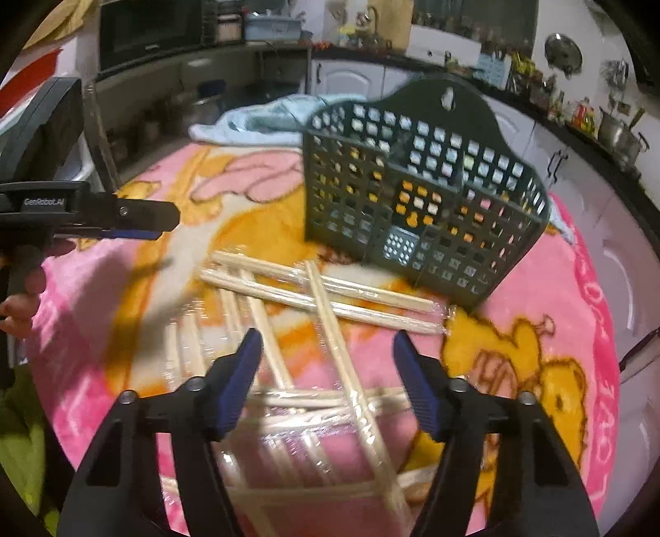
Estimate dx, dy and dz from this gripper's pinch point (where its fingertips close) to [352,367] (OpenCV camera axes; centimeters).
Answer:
(1.4, 2.2, 1.9)

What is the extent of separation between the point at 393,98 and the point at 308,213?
0.415ft

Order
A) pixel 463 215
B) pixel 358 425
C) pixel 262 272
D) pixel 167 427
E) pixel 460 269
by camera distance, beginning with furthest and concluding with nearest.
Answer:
1. pixel 262 272
2. pixel 460 269
3. pixel 463 215
4. pixel 358 425
5. pixel 167 427

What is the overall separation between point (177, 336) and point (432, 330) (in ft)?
0.644

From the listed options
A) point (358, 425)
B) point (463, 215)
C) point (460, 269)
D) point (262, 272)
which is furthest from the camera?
point (262, 272)

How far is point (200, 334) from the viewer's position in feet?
0.547

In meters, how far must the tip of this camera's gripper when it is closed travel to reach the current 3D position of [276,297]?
0.071

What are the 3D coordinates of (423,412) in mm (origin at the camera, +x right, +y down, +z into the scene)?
(35, 51, 76)

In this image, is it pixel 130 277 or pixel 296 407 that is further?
pixel 130 277

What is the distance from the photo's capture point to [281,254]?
0.223m

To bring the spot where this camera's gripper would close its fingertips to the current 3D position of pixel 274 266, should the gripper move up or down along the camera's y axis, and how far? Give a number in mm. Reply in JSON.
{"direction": "up", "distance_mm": 40}

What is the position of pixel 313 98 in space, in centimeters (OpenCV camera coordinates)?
(-3.8, -47.2, 57.9)

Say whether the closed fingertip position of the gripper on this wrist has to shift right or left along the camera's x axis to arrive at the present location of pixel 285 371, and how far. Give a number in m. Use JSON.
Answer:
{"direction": "left", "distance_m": 0.028}

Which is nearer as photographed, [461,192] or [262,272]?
[461,192]

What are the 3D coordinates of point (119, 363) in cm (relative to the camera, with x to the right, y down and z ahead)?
(-16.4, 7.3, 13.9)

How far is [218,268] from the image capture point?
8.17 inches

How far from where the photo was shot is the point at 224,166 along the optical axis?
331 mm

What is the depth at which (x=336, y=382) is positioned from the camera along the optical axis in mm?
154

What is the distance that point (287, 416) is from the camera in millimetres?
133

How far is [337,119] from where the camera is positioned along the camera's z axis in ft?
0.613

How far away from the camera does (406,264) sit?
0.664 feet

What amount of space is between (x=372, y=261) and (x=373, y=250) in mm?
13

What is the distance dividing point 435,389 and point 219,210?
0.876ft

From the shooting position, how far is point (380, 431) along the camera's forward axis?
0.133 m

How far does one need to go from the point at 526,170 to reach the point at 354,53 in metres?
1.340

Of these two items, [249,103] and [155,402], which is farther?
[249,103]

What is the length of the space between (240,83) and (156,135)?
700mm
